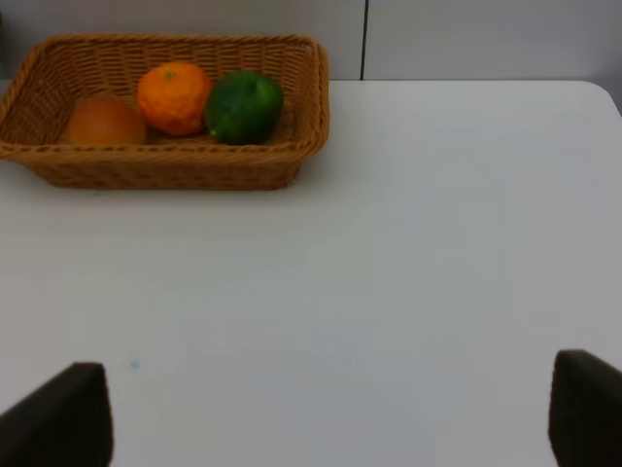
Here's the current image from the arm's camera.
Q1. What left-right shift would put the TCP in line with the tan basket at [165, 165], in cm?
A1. left: 11.7 cm

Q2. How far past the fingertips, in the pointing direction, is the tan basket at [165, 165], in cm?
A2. roughly 39.7 cm

